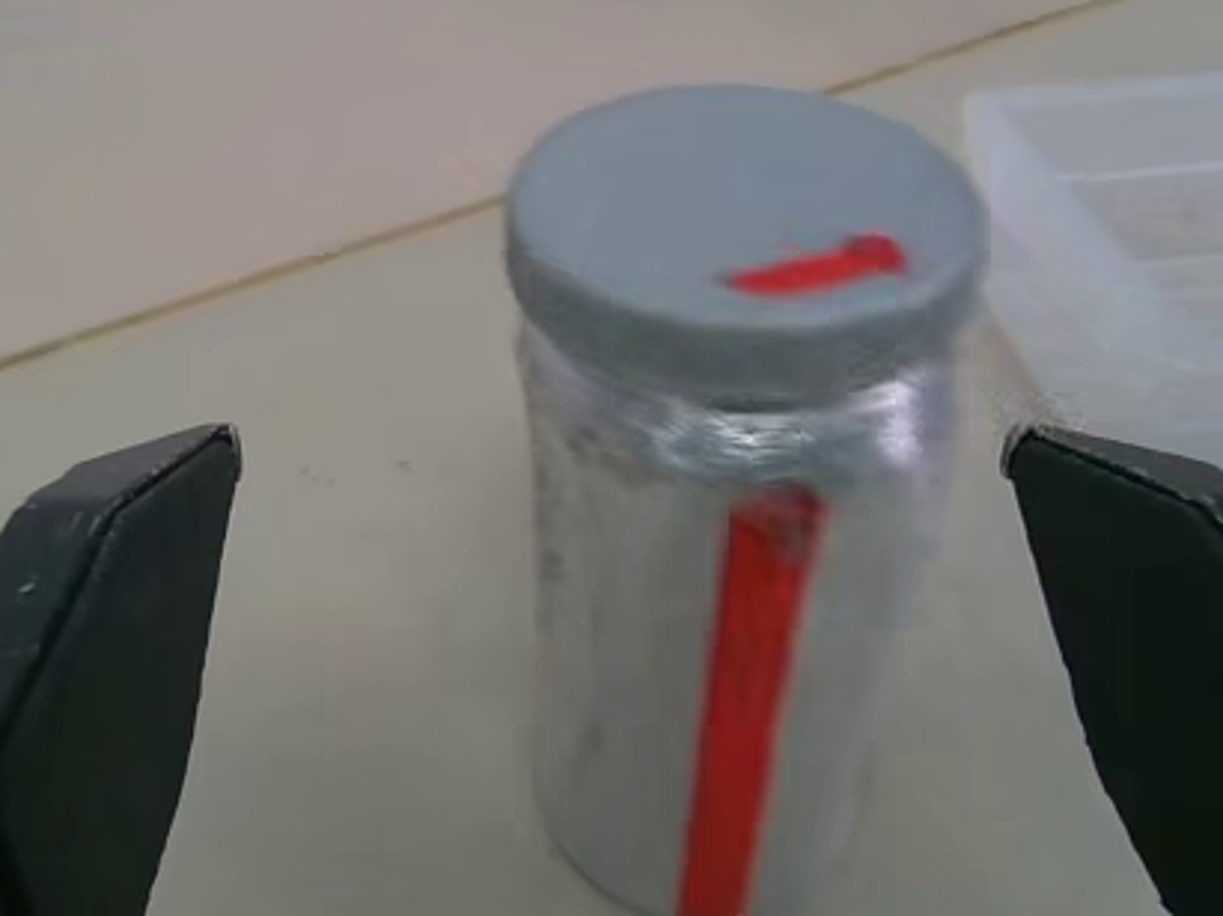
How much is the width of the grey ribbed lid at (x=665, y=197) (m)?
0.050 metres
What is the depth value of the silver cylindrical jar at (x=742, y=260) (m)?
0.117 metres
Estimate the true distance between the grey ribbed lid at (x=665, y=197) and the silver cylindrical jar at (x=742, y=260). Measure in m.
0.013 metres
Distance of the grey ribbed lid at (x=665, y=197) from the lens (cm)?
12.6 centimetres
